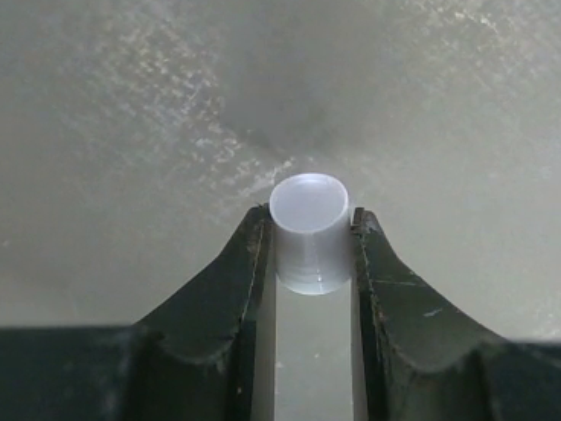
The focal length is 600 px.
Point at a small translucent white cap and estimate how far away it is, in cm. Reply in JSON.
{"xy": [310, 202], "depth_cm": 13.3}
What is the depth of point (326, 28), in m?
0.148
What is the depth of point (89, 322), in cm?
19.5
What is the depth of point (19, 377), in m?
0.033
